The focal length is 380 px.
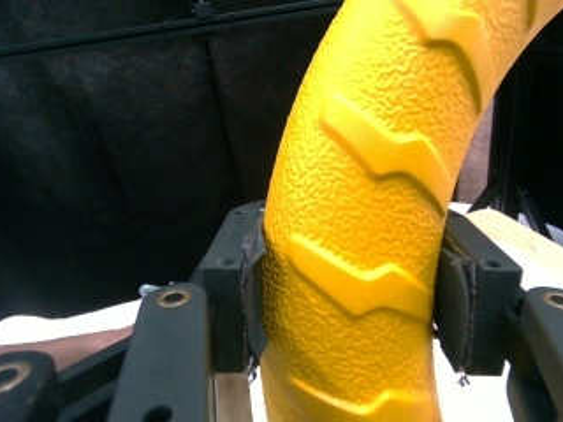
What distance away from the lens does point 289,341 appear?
8.2cm

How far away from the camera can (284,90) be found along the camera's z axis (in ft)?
4.107

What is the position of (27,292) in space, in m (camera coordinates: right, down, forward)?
(-0.892, 0.288, 1.410)

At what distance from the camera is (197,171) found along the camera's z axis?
129.3 cm

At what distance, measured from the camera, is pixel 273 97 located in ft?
4.117

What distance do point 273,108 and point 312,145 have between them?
1238 millimetres

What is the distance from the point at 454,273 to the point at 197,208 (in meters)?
1.309

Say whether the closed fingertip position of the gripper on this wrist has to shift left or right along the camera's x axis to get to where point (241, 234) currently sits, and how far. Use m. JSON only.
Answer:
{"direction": "left", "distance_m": 0.026}

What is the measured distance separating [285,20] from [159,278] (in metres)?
0.985

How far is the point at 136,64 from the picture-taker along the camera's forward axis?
3.686ft

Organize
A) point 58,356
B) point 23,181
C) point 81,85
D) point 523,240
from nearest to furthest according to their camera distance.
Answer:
point 58,356, point 523,240, point 81,85, point 23,181

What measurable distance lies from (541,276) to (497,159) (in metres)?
1.035

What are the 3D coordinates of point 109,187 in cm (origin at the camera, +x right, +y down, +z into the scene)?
(-54.0, -7.5, 125.3)

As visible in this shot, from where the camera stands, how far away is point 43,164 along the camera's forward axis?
1193 mm

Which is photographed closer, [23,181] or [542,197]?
[23,181]

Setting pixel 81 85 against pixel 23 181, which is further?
pixel 23 181

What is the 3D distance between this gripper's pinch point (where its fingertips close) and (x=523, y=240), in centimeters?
58.1

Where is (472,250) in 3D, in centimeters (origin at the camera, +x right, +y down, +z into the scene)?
(4.0, 0.8, 7.6)

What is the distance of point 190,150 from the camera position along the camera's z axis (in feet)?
4.136

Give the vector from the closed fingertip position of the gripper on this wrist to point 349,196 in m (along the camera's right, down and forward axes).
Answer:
(-0.004, -0.009, -0.038)

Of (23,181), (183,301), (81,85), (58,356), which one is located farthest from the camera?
(23,181)

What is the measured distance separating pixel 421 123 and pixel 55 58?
1.241 metres

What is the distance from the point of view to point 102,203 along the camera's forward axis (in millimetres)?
1273

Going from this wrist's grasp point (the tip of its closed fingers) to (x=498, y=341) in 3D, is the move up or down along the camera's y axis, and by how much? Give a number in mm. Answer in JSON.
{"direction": "down", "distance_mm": 20}

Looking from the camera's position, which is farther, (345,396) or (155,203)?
(155,203)

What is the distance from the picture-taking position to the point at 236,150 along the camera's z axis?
1297 millimetres
